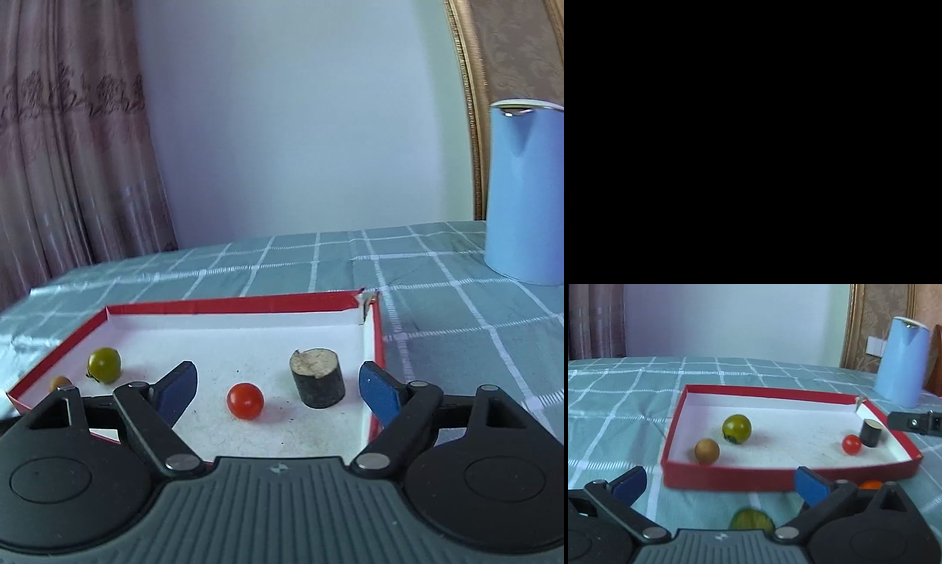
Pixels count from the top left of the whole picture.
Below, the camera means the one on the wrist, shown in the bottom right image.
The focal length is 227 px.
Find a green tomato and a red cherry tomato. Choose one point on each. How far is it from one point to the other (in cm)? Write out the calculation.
Green tomato: at (735, 429), depth ~ 25.8 cm
Red cherry tomato: at (850, 444), depth ~ 25.7 cm
Offset across the image ~ 15.3 cm
Depth offset = 25.8 - 25.7 = 0.1 cm
Total distance = sqrt(offset across the image**2 + depth offset**2) = sqrt(15.3**2 + 0.1**2) = 15.3 cm
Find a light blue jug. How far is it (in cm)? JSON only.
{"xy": [901, 370], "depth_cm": 44.7}
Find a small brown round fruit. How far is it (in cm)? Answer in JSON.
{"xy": [706, 451], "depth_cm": 22.5}
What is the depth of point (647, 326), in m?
1.194
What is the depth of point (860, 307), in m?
0.850
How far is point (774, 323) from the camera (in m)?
1.083
